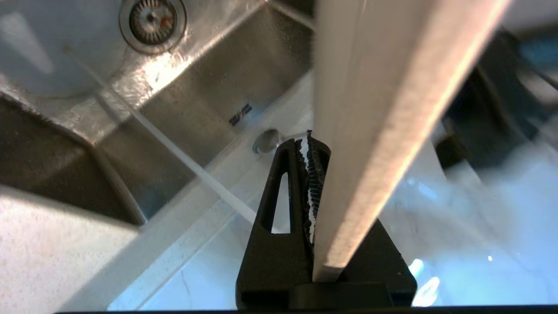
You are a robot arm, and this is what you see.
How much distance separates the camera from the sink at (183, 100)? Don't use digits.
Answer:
Five hundred thirty-eight millimetres
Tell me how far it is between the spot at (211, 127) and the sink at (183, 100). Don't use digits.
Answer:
Eighty-four millimetres
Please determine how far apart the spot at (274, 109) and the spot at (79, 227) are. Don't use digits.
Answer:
Three hundred forty-two millimetres
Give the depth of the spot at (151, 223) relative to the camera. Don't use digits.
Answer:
Four hundred fifty-three millimetres
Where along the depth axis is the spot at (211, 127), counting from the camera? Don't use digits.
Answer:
Five hundred fourteen millimetres
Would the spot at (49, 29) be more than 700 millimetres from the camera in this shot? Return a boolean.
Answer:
False
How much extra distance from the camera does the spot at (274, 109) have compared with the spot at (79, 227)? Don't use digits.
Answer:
One hundred eighty-two millimetres
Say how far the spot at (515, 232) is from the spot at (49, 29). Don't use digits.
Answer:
Seven hundred eighty-two millimetres
